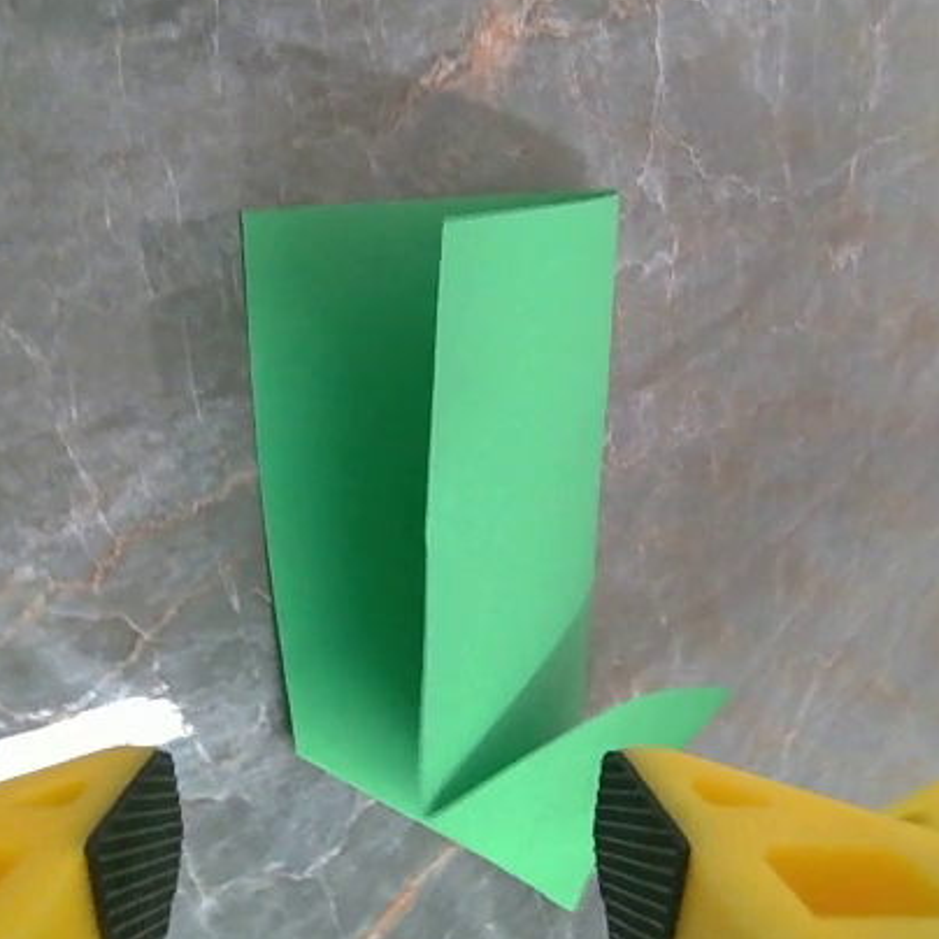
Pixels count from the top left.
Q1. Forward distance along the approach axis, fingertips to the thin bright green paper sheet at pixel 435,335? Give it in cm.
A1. 5.2

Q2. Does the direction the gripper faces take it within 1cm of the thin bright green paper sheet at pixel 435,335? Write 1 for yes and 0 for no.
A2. 0

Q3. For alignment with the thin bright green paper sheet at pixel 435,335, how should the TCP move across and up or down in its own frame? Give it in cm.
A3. right by 0.6, up by 3.1

